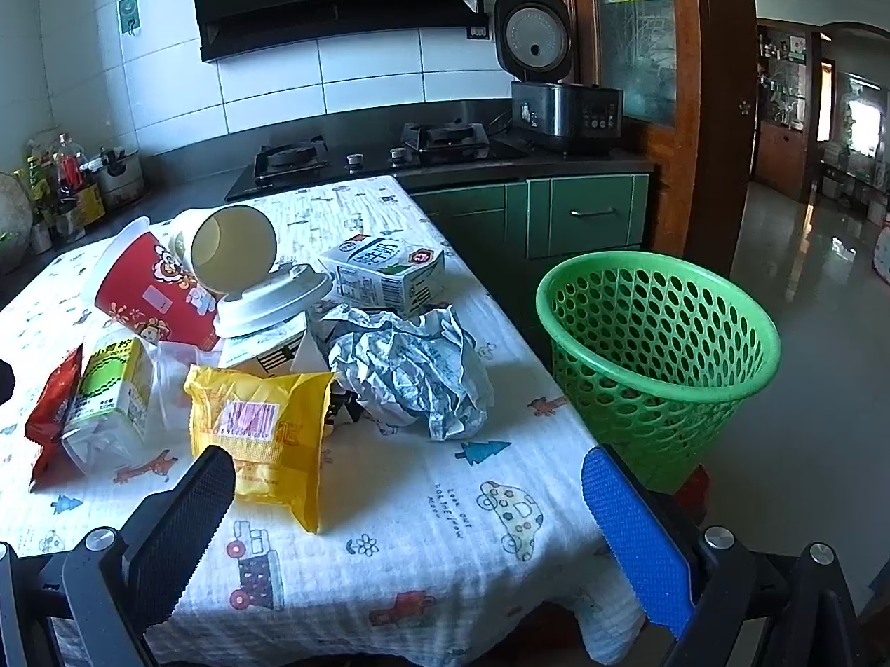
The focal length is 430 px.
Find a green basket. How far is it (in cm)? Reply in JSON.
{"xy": [651, 349], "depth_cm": 51.8}
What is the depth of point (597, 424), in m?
0.37
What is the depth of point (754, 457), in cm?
98.3
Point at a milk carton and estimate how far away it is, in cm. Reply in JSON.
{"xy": [385, 272], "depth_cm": 37.2}
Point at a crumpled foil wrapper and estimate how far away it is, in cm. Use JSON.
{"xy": [413, 374], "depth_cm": 23.6}
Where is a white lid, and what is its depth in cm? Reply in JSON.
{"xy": [273, 297], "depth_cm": 27.3}
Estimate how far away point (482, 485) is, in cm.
22.3
